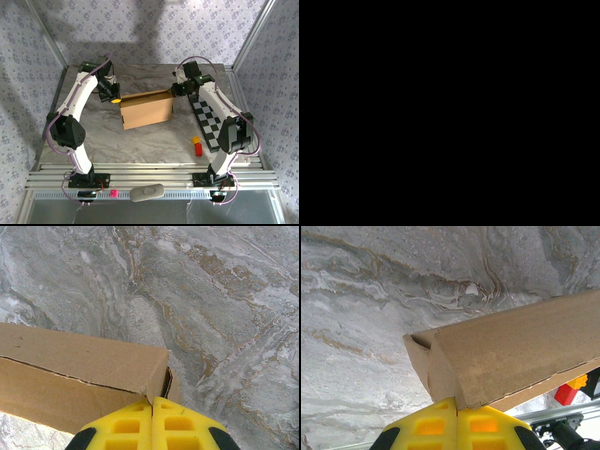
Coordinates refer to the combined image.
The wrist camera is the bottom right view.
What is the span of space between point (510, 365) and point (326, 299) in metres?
0.229

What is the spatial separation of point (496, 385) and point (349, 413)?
29.6 cm

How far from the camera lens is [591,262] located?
33.6 centimetres

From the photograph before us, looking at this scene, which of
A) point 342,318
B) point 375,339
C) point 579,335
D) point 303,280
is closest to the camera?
point 579,335

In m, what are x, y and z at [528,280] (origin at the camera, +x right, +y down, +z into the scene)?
(0.128, -0.098, 0.306)

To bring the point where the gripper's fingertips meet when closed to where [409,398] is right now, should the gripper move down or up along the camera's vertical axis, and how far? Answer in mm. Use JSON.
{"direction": "down", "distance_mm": 72}

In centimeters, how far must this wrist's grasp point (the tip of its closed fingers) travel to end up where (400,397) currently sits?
25.2

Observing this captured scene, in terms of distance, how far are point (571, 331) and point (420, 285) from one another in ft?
0.619

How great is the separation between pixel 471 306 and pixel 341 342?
194mm

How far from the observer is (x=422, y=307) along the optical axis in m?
0.265

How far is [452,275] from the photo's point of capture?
10.24 inches

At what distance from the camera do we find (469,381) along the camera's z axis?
0.089 metres

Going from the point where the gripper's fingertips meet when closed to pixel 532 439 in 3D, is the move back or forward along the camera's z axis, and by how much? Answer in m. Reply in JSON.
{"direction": "back", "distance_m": 0.038}

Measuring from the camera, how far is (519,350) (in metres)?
0.111

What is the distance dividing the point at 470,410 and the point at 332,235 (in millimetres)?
233

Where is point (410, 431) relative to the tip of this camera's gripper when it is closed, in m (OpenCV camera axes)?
(-0.016, -0.004, -0.032)

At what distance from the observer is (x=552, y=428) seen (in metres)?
0.541

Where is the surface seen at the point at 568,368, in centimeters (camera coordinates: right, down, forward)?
(6.9, 1.8, 10.7)

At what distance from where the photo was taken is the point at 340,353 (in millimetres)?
252

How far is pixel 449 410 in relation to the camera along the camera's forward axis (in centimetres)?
7.4

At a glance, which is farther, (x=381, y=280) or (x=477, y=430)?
(x=381, y=280)

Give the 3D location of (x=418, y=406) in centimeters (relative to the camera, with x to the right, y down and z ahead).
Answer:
(-6.4, 12.7, 33.9)

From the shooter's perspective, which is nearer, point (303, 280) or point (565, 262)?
point (303, 280)

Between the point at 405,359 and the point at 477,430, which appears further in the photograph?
the point at 405,359

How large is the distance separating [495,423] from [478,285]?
24.1cm

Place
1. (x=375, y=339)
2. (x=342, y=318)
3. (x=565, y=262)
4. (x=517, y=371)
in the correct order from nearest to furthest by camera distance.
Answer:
(x=517, y=371)
(x=342, y=318)
(x=375, y=339)
(x=565, y=262)

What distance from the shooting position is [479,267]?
0.268 meters
